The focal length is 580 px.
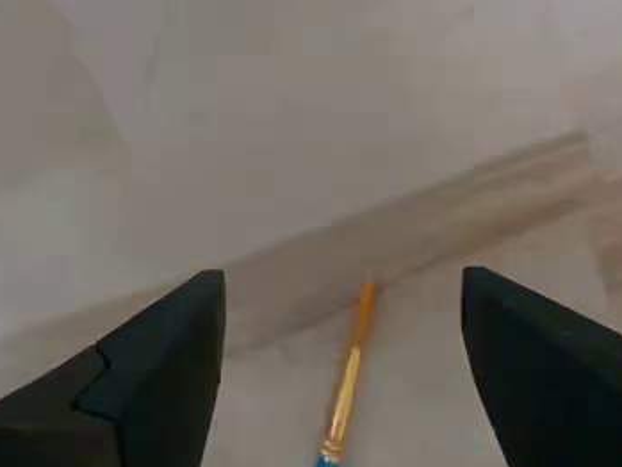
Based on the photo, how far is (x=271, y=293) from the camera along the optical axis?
130 mm

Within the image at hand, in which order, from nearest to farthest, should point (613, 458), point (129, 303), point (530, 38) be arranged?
1. point (613, 458)
2. point (530, 38)
3. point (129, 303)

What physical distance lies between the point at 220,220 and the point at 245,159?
0.014 meters

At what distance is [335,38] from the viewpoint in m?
0.112

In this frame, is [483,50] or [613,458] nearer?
[613,458]

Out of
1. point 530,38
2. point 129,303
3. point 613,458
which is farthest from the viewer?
point 129,303

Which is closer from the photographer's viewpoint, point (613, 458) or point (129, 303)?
point (613, 458)

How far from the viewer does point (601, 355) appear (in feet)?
0.242

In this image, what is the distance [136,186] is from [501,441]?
0.085 m

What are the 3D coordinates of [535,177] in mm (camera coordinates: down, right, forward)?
(-12, 46, 119)

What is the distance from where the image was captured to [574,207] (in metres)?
0.121

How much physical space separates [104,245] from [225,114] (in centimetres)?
4.0

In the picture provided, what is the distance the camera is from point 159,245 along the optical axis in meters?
0.128

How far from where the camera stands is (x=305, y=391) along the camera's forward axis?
0.452ft

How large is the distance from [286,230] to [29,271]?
5.9 centimetres

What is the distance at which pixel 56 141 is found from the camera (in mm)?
121

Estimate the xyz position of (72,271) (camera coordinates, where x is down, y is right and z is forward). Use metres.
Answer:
(0.009, -0.054, 0.130)

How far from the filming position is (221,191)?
123 millimetres

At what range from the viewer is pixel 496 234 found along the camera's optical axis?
123 millimetres

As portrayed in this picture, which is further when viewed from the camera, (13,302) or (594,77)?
(13,302)

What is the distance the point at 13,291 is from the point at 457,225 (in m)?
0.101

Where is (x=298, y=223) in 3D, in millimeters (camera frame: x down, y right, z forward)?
(-2, -3, 125)

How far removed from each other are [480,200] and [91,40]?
86mm
